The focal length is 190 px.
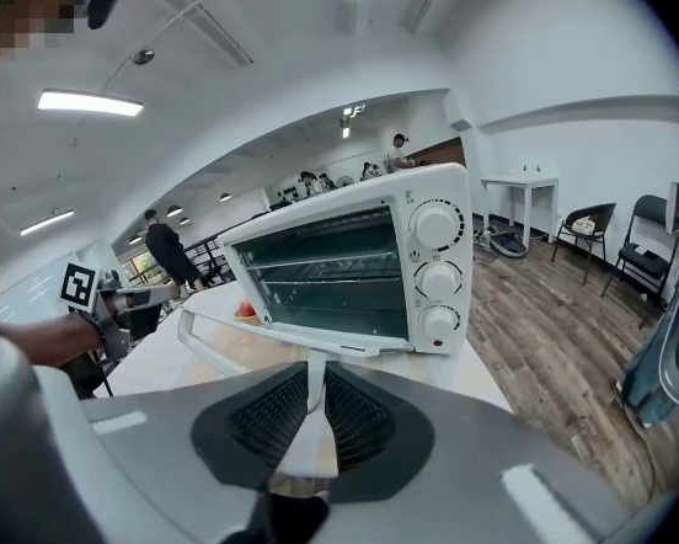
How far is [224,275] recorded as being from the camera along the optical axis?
304.9 cm

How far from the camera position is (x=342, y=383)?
85 mm

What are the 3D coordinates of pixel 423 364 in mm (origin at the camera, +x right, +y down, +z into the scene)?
(138, 148, 270)

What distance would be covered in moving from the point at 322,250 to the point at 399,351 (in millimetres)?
217

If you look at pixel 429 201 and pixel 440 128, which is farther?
pixel 440 128

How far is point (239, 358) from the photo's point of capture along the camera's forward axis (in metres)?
0.384

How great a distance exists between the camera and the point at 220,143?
220.8cm

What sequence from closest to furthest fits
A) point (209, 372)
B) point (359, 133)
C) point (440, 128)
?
point (209, 372), point (440, 128), point (359, 133)

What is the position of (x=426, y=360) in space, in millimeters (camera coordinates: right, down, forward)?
(144, 143, 277)

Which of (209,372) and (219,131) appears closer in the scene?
(209,372)

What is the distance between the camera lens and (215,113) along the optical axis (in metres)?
1.956

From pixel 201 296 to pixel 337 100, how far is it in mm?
2923

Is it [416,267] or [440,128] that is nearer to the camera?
[416,267]

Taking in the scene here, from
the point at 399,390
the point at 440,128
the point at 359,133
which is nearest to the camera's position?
the point at 399,390

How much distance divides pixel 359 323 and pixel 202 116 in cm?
372.9

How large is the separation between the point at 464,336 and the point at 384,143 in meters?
5.461

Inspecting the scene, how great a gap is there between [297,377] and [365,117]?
5.609 meters

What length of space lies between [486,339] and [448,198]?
1295 millimetres

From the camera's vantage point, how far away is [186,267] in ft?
6.908

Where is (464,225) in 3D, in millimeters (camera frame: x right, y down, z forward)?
(122, -44, 162)

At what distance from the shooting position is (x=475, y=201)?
2732 millimetres

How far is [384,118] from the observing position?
3945mm

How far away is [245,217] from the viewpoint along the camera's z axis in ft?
14.475
